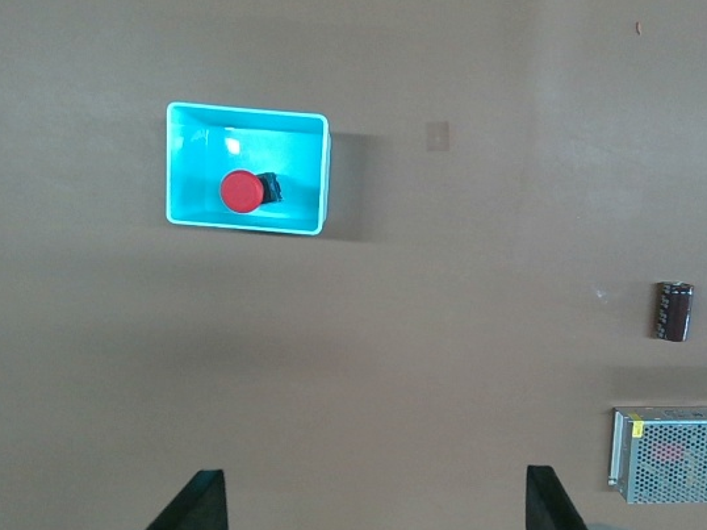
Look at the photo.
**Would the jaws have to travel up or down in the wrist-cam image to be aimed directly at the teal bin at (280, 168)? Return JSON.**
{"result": "up"}

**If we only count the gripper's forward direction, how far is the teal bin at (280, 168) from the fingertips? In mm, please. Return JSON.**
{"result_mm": 387}

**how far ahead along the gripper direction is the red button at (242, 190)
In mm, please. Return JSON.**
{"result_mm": 309}

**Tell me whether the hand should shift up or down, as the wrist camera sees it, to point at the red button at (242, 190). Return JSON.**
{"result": "up"}

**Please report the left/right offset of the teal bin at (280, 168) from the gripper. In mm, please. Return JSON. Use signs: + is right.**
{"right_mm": -129}

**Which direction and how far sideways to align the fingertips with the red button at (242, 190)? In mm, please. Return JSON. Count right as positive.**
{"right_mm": -144}

